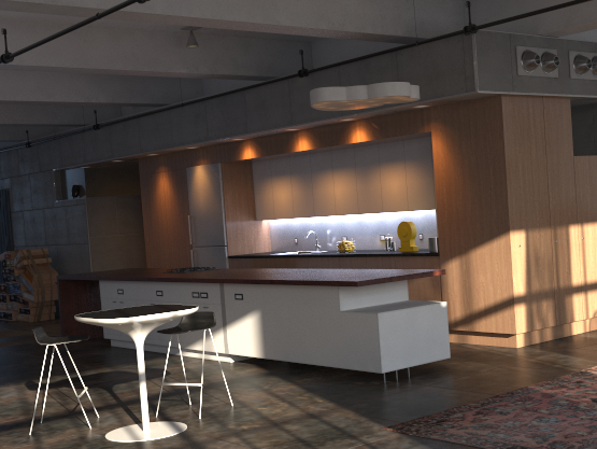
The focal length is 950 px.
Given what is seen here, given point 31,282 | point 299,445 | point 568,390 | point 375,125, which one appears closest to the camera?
point 299,445

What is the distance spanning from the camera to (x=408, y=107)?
421 inches

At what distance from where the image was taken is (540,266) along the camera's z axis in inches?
404

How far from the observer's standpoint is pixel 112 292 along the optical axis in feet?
42.0

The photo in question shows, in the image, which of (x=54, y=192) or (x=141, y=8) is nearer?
(x=141, y=8)

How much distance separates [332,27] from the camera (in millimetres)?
9882

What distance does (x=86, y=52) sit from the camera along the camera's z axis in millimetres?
11420

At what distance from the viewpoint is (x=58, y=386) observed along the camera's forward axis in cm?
1008

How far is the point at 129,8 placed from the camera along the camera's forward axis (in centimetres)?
852

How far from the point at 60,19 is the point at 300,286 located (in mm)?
4270

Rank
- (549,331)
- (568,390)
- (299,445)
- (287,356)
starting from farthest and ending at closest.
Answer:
(549,331) > (287,356) > (568,390) > (299,445)

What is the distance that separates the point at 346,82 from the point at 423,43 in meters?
1.42

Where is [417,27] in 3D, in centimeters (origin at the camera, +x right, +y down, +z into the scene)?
(133, -219, 1062)

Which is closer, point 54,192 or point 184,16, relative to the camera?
point 184,16

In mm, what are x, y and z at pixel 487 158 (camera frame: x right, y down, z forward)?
(2041, -709, 10171)

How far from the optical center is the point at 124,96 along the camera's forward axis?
14.9 meters

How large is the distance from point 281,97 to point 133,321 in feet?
19.0

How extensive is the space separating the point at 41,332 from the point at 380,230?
577cm

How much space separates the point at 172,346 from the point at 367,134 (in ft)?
11.5

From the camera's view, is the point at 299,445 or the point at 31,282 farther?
the point at 31,282

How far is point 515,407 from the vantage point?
282 inches

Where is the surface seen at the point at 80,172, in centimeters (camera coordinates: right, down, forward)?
(-387, -91, 1741)

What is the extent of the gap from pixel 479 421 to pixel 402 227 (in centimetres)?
516
